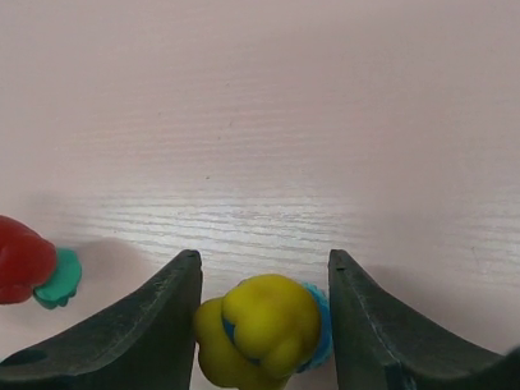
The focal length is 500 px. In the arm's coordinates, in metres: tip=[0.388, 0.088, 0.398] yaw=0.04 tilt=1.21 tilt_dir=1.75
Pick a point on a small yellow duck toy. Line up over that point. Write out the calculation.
Small yellow duck toy: at (265, 333)
Where the gripper would land: (290, 270)
Gap right in the picture: about 0.012 m (measured parallel to the ground, though from here the point appears left of the landing spot)
Gap up in the picture: about -0.024 m
Picture right, in the arm's axes = (cos(yaw), sin(yaw)) = (cos(0.04), sin(0.04)) = (0.999, 0.040)
Picture up, in the arm's axes = (-sin(yaw), cos(yaw)) = (-0.040, 0.999)
Move = gap right * picture right + gap up * picture up = 0.012 * (0.999, 0.040) + (-0.024) * (-0.040, 0.999) = (0.013, -0.023) m
Target = tip + move = (0.388, 0.088) + (0.013, -0.023) = (0.401, 0.065) m
Distance to move = sqrt(0.013^2 + (-0.023)^2) = 0.026 m
Lined up already (within 0.02 m)? 0.026 >= 0.02, so no
